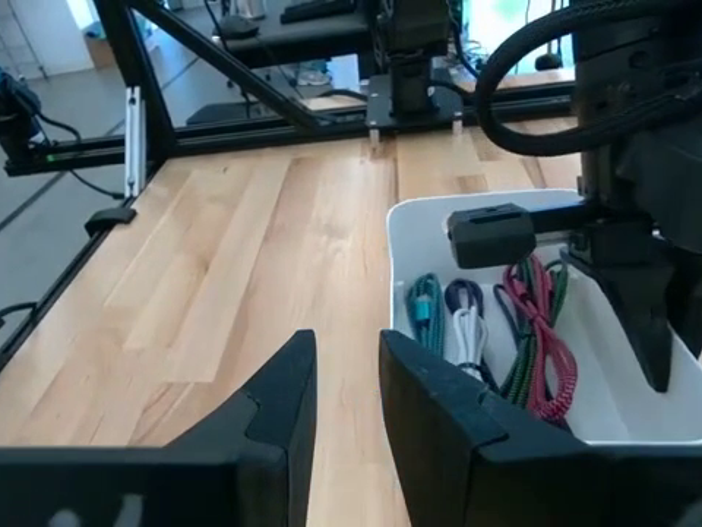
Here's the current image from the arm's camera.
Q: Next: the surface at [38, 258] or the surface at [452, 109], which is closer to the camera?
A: the surface at [452, 109]
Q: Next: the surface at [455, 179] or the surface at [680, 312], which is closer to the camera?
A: the surface at [680, 312]
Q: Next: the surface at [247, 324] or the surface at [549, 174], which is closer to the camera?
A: the surface at [247, 324]
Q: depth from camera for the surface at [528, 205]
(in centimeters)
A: 34 cm
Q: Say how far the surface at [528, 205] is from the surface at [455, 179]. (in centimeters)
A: 19 cm
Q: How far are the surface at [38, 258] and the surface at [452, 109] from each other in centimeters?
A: 211 cm
